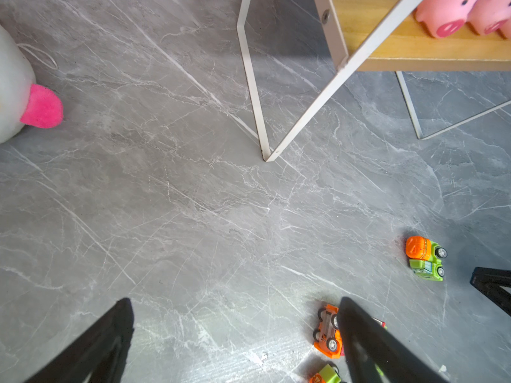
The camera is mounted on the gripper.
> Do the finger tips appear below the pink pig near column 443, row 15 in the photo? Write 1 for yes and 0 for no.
1
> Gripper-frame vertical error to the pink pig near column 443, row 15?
up by 0.120 m
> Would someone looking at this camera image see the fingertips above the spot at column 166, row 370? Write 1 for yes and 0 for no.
1
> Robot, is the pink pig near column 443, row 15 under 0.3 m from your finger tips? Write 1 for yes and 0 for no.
1
